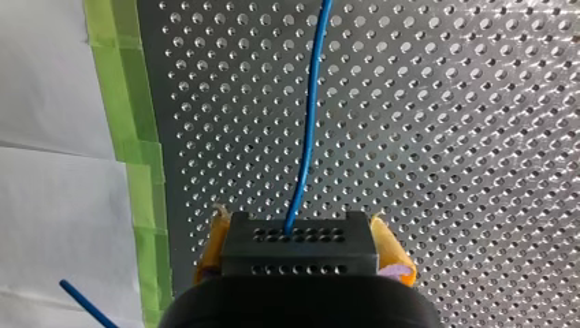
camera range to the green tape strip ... 37.2 cm
